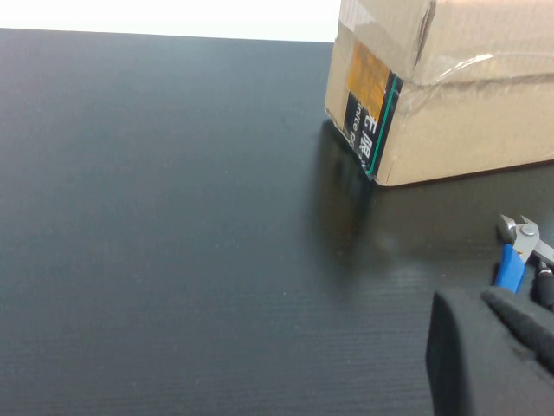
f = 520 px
1. What's the length of the vector from point 45,74 to point 445,71?
(A) 0.19 m
(B) 0.37 m
B
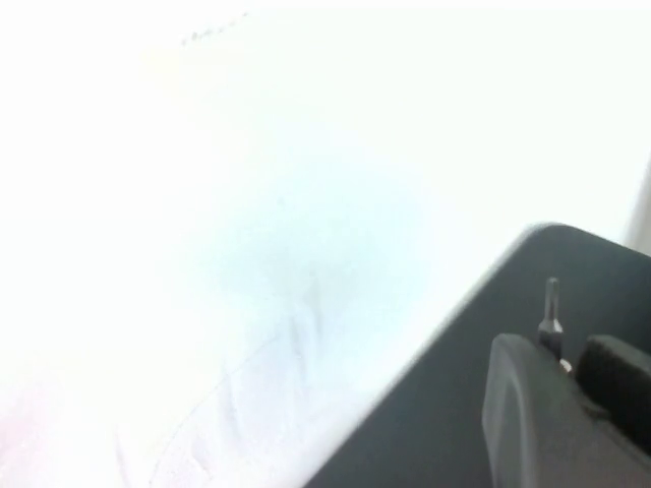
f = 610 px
2. What's the length of the vector from point 557,468 to point 612,355?
(A) 0.04 m
(B) 0.06 m
A
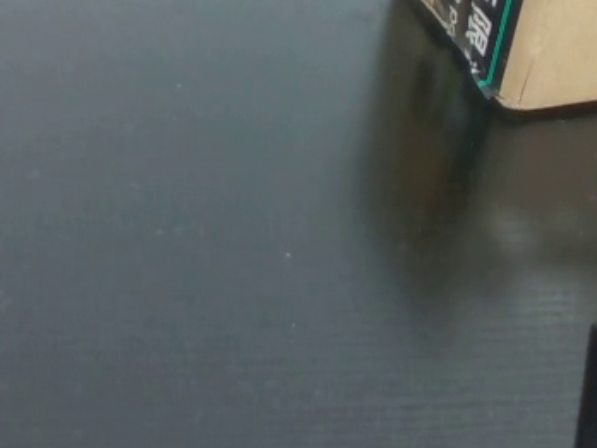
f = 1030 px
3. What's the length of the vector from point 6,345 to point 325,222?
(A) 0.18 m
(B) 0.11 m
(C) 0.06 m
(D) 0.04 m
B
